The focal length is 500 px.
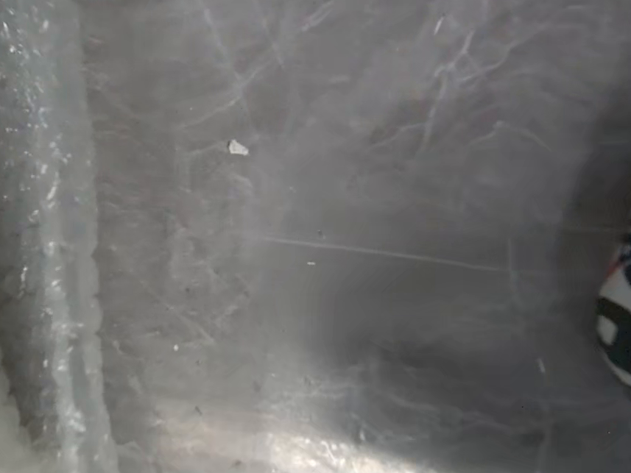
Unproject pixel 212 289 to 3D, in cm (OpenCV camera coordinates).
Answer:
(-3.2, 1.5, 14.8)

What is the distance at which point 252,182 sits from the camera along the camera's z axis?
0.474 ft

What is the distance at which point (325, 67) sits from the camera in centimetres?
14.0

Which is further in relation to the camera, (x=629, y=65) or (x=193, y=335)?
(x=193, y=335)

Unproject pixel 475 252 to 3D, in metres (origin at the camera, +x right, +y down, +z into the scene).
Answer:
(0.041, 0.004, 0.135)

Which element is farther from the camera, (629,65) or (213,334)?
(213,334)

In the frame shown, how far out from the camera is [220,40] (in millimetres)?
145

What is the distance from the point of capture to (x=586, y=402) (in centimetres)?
13.1

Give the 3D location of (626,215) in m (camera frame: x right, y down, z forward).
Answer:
(0.075, -0.004, 0.128)

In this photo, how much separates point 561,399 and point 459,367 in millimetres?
25

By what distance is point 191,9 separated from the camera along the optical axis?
14.6 centimetres

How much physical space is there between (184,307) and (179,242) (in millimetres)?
19

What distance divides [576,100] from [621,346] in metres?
0.056

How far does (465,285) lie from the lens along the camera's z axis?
13.5 centimetres

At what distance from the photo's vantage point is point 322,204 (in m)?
0.141

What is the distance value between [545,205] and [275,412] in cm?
9.1

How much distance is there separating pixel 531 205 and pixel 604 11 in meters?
0.046

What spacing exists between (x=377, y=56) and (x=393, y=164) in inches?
1.08

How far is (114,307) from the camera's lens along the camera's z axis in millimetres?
154

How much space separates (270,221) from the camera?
5.67 inches
